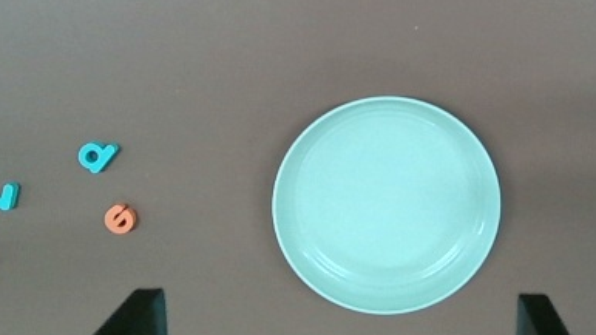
Depth to the blue plate at (388,187), please. Give it in inches.
Answer: about 21.1 in
Relative to the gripper, is the blue plate at (388,187) on the left?
Answer: nope
